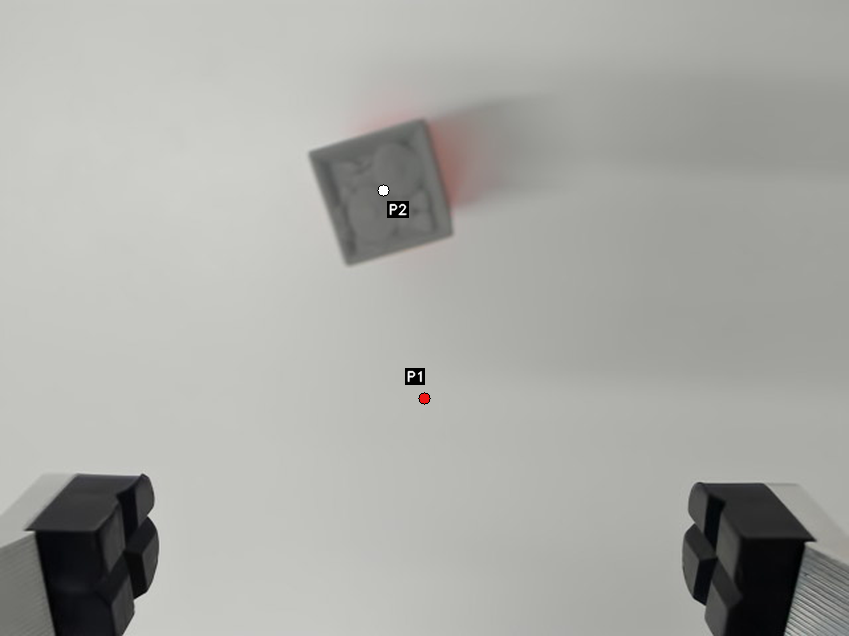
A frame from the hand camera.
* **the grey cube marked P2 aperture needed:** 5.5cm
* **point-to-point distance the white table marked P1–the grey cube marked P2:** 18.1cm
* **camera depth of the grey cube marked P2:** 31.2cm
